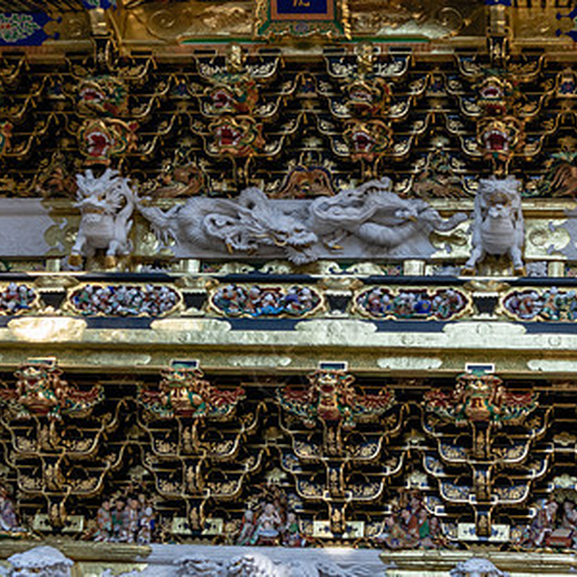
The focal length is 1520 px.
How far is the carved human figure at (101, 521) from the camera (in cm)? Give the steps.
Edge pixels: (107, 500), (101, 541)
Actual size ≈ 26.6 cm
Apparent size = sqrt((107 - 101)^2 + (541 - 500)^2) = 41 px
Depth = focal length * actual size / apparent size = 1520 * 26.6 / 41 = 986.1 cm
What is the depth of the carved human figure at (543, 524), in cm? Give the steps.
Edge pixels: (553, 496), (534, 547)
Actual size ≈ 34.8 cm
Apparent size = sqrt((553 - 534)^2 + (547 - 496)^2) = 54 px
Depth = focal length * actual size / apparent size = 1520 * 34.8 / 54 = 979.6 cm
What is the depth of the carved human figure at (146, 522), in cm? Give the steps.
Edge pixels: (149, 501), (144, 543)
Actual size ≈ 27.4 cm
Apparent size = sqrt((149 - 144)^2 + (543 - 501)^2) = 42 px
Depth = focal length * actual size / apparent size = 1520 * 27.4 / 42 = 991.6 cm
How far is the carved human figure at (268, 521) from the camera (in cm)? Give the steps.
Edge pixels: (270, 502), (267, 545)
Actual size ≈ 27.0 cm
Apparent size = sqrt((270 - 267)^2 + (545 - 502)^2) = 43 px
Depth = focal length * actual size / apparent size = 1520 * 27.0 / 43 = 954.4 cm
